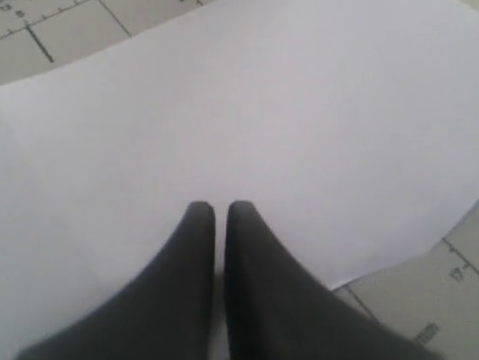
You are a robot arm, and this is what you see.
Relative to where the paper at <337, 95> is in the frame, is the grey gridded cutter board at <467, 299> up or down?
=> down
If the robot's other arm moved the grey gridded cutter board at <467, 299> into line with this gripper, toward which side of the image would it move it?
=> left
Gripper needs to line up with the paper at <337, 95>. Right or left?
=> right
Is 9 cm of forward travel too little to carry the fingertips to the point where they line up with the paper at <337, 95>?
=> no
